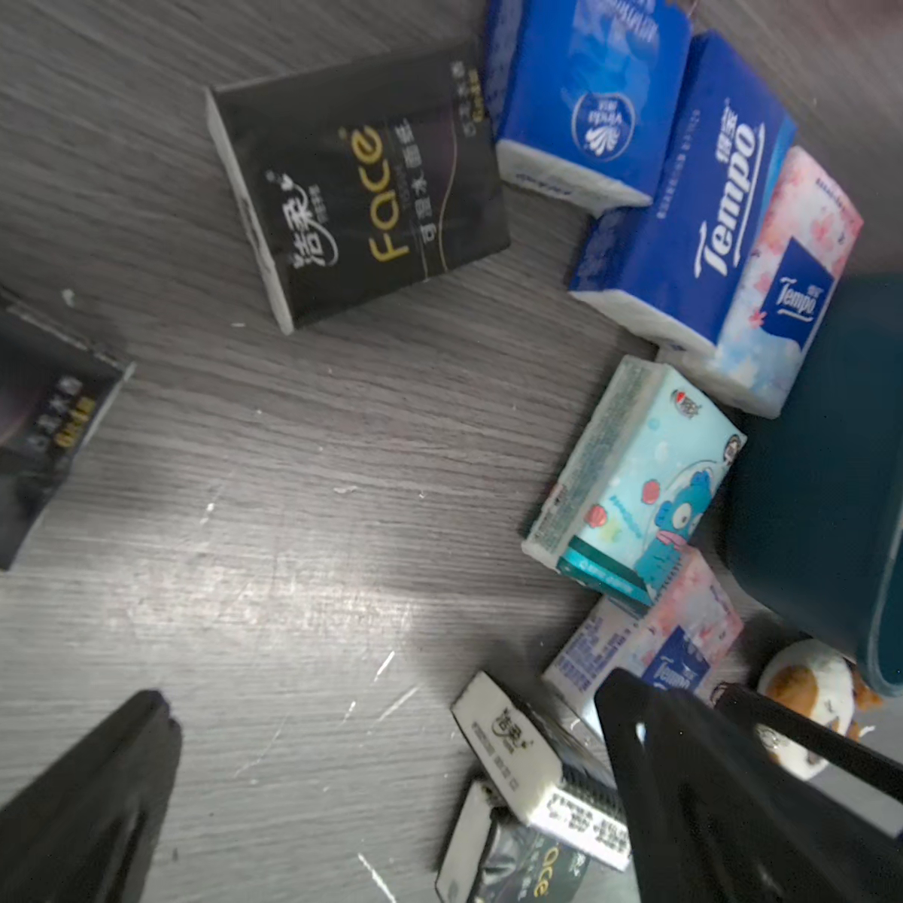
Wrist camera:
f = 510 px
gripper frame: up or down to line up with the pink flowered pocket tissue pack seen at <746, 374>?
Up.

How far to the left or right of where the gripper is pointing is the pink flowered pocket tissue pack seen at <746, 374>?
Right: 12.1 cm.

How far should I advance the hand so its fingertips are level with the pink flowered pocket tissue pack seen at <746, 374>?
10.3 cm.

